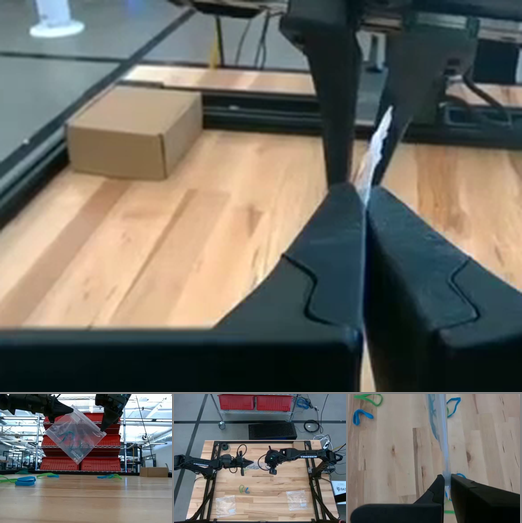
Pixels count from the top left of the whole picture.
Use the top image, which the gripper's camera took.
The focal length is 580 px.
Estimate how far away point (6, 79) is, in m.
2.686
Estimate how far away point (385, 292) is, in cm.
7.6
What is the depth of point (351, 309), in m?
0.062
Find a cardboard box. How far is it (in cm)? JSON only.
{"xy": [134, 129], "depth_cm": 56.3}
